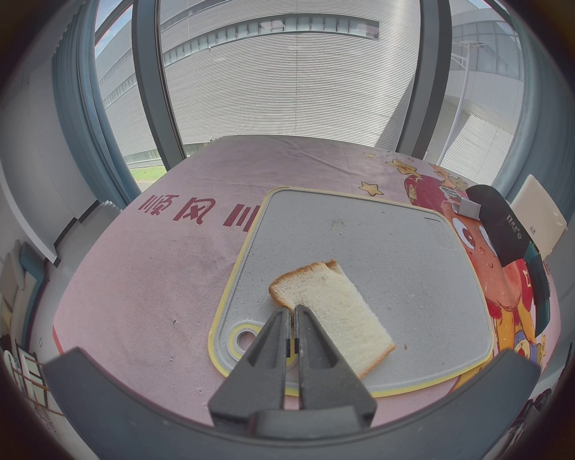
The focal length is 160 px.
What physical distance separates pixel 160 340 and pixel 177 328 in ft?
0.06

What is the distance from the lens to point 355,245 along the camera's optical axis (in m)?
0.14

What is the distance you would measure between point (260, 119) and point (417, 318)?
0.92 meters

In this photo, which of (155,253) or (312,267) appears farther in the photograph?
(155,253)

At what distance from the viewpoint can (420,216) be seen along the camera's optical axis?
17.6 centimetres

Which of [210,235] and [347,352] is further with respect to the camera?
[210,235]

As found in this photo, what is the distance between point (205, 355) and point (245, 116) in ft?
3.10

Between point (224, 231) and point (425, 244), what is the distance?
0.725 feet

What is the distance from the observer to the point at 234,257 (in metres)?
0.14

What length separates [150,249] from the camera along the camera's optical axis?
13.8 cm

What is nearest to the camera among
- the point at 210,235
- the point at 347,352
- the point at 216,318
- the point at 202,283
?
the point at 347,352

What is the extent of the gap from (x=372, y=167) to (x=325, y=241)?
0.24m

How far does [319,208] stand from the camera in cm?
18.0

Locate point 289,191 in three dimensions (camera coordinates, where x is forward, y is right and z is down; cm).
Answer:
(20.7, 0.2, -5.1)

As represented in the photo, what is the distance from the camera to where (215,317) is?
95mm

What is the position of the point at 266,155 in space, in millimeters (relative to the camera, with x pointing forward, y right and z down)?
(307, -45, -154)

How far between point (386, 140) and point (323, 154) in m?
0.56

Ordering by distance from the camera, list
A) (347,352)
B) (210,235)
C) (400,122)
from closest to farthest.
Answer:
1. (347,352)
2. (210,235)
3. (400,122)

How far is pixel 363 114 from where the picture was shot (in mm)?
568

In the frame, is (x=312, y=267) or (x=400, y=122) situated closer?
(x=312, y=267)

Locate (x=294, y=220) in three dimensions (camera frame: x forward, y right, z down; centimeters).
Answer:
(16.4, 0.8, -0.9)

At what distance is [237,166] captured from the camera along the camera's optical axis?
0.889ft

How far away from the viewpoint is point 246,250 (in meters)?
0.14
